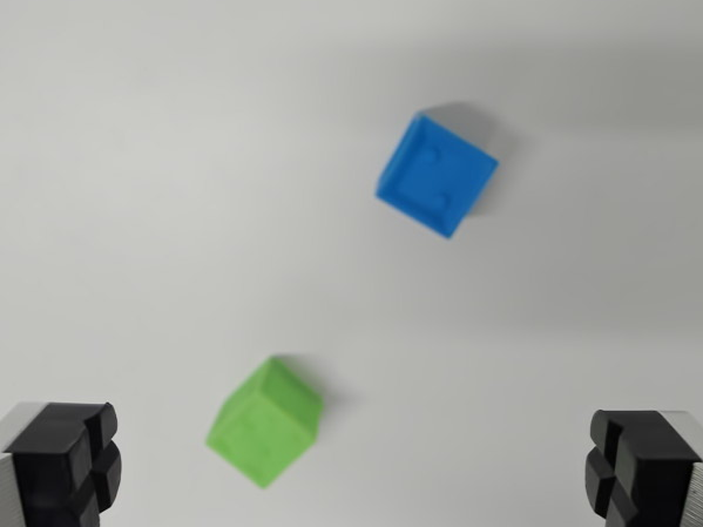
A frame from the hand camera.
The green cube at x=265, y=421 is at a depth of 39.9 centimetres.
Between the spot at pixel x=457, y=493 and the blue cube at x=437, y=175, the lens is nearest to the blue cube at x=437, y=175.
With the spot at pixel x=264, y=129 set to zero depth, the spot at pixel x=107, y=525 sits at 9.2 centimetres.
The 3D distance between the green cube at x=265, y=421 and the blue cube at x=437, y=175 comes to 19.7 centimetres.
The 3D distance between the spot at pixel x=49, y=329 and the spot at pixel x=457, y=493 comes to 33.3 centimetres.
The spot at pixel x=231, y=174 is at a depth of 40.7 centimetres.
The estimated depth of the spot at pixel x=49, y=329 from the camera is 44.5 centimetres.
